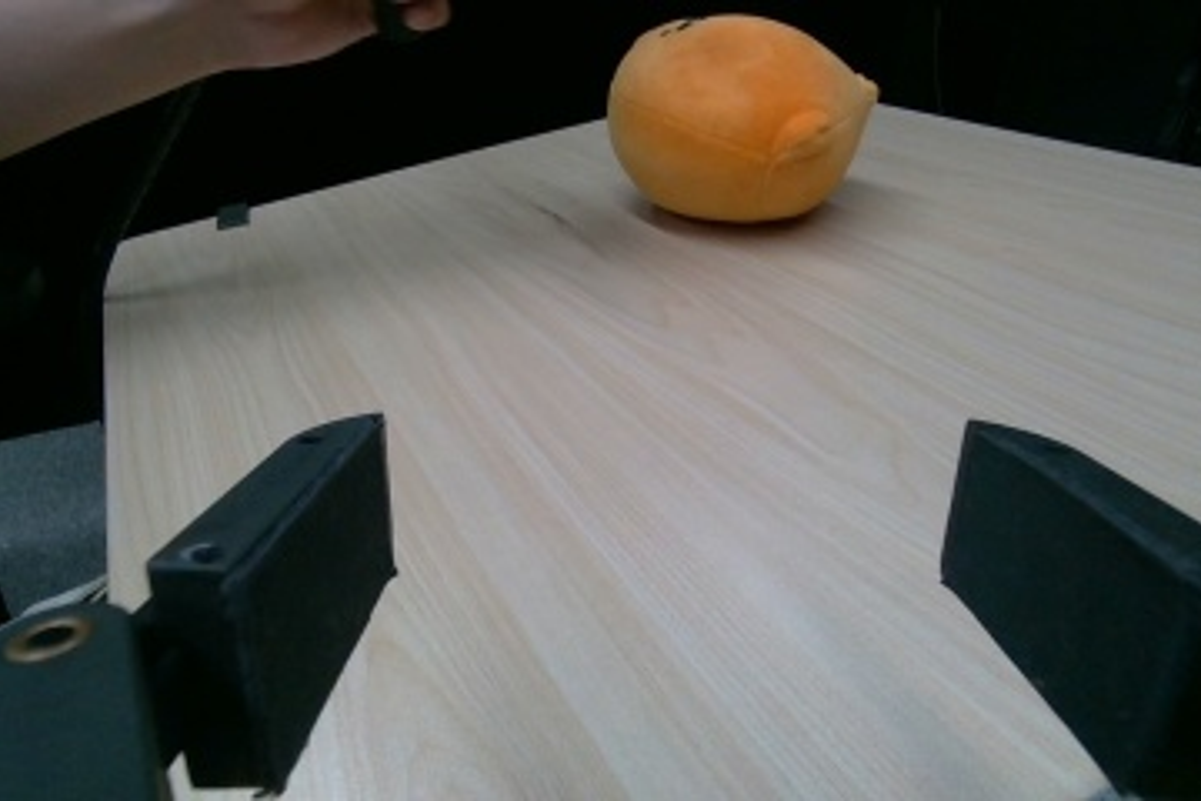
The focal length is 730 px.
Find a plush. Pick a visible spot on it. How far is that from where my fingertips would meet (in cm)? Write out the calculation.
Where the fingertips would meet: pixel (653, 456), depth ≈ 11.2 cm
Plush: pixel (732, 115), depth ≈ 35.7 cm
Ahead = object depth − fingertip depth = 35.7 − 11.2 = 24.5 cm
Right of the fingertips ≈ 5.9 cm
Down from the fingertips ≈ -15.0 cm
Distance = √(ahead² + right² + down²) = √(24.5² + 5.9² + (-15.0)²) = 29.3 cm
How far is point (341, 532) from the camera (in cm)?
8.3
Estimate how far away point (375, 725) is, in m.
0.183
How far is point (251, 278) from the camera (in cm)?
42.2
